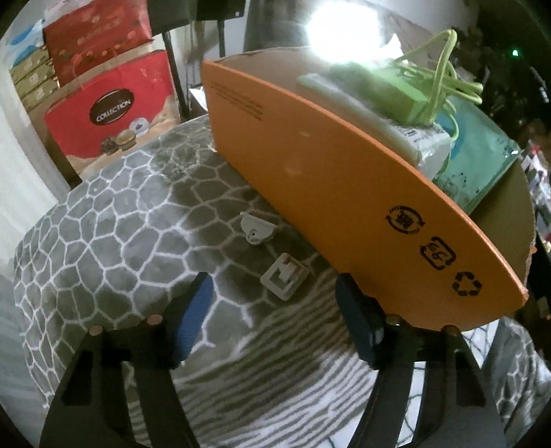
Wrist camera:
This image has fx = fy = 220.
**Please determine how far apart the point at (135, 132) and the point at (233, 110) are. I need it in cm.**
47.4

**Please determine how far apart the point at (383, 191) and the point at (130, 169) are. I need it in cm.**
23.2

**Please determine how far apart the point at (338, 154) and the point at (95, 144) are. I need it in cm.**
56.9

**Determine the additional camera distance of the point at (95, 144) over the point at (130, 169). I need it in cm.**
18.1

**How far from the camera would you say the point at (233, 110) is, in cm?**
13.4

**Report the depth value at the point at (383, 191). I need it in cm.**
7.6

